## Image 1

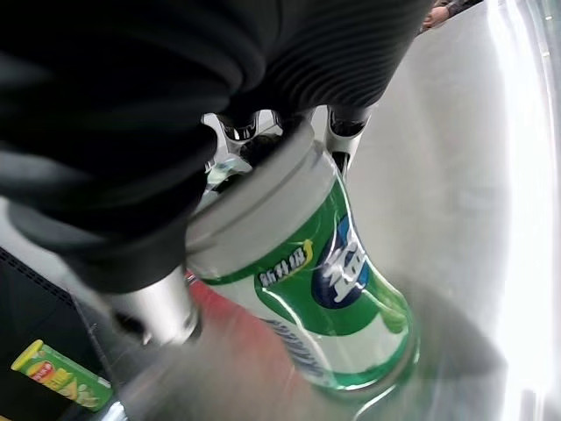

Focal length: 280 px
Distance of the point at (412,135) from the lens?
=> 216 mm
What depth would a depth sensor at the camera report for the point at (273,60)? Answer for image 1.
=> 58 mm
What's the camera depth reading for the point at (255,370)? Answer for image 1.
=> 141 mm
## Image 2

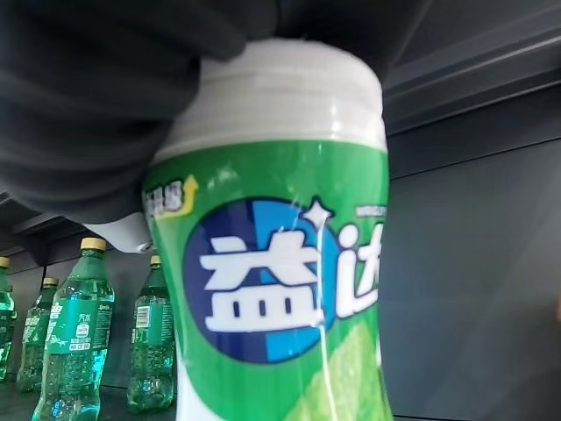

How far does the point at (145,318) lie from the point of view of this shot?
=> 375 mm
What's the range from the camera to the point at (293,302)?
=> 61 mm
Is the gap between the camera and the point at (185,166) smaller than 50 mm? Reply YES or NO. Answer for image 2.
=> NO
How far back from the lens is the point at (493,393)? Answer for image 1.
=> 87 mm
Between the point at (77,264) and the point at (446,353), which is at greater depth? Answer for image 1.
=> The point at (446,353)
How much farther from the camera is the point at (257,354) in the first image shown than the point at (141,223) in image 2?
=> 65 mm
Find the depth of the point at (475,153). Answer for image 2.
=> 322 mm
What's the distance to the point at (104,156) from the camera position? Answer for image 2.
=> 61 mm
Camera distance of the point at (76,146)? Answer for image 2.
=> 57 mm
